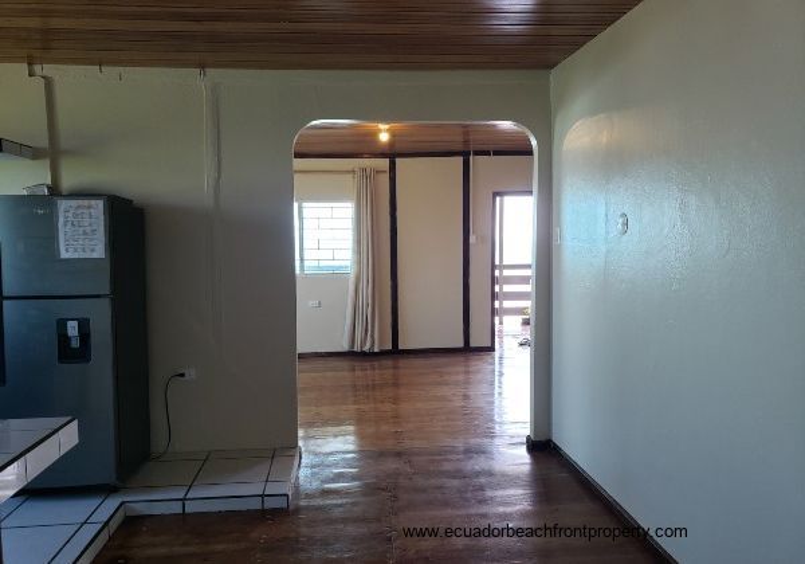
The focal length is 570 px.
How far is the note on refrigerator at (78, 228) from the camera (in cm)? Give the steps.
Edges: (81, 198), (81, 258)
Real span: about 31.1 cm
Span in pixels = 258 - 198 = 60 px
Distance from the camera = focal length * real span / span in pixels = 570 * 31.1 / 60 = 295.4 cm
